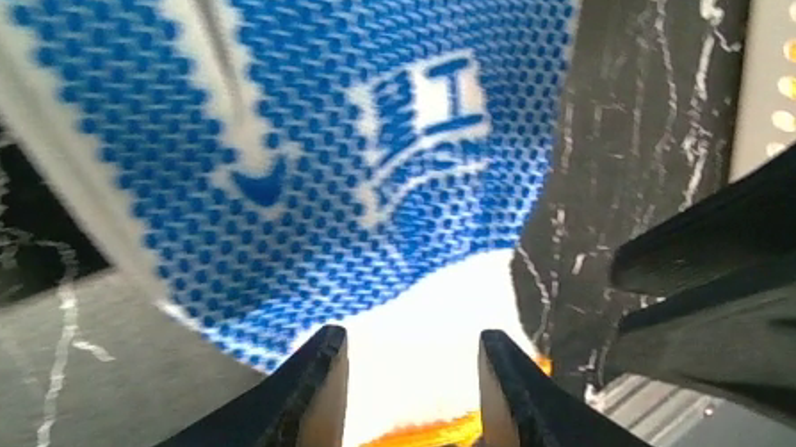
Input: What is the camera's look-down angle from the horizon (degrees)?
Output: 44
